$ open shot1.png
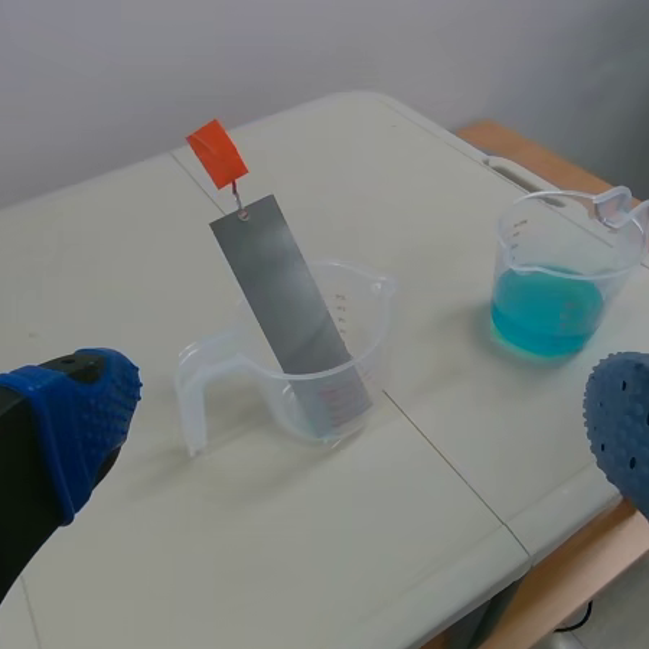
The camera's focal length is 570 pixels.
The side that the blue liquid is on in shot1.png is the right.
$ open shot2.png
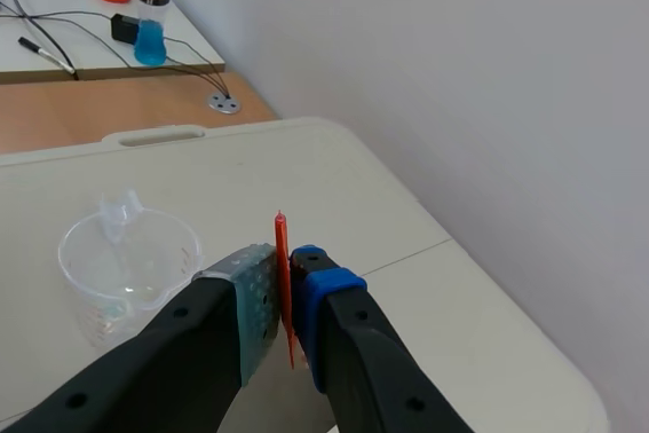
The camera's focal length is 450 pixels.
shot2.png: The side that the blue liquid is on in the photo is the left.
